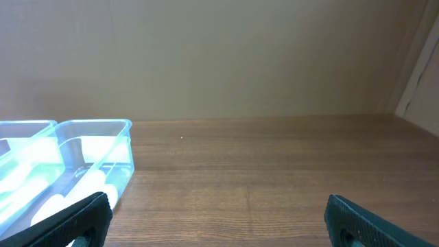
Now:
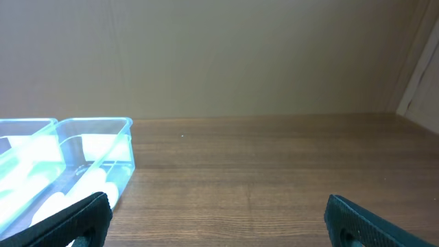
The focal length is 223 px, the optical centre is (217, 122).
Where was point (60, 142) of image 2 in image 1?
[59, 144]
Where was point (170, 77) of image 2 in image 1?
[169, 79]
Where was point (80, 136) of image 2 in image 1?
[79, 138]
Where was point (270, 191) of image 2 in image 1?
[269, 192]
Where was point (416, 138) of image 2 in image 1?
[415, 140]
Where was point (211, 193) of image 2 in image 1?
[210, 194]
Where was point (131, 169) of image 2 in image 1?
[130, 171]
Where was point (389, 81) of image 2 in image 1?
[387, 83]
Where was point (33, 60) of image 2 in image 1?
[32, 62]
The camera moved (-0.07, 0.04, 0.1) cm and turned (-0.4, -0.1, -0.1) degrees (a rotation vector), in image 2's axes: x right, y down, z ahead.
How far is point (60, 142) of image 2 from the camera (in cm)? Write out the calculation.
Match in image 1: (59, 144)
Lens distortion: small
Without the rotation = (59, 144) rotated by (0.4, 0.1, 0.1) degrees = (60, 142)
Shift in x = 60 - 60 = 0 px, too small to triangulate
Depth ≈ 39.8 cm
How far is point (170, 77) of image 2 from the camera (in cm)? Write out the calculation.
Match in image 1: (169, 79)
Lens distortion: small
Without the rotation = (169, 79) rotated by (0.4, 0.1, 0.1) degrees = (169, 77)
Shift in x = 169 - 170 = -1 px, too small to triangulate
Depth ≈ 58.0 cm
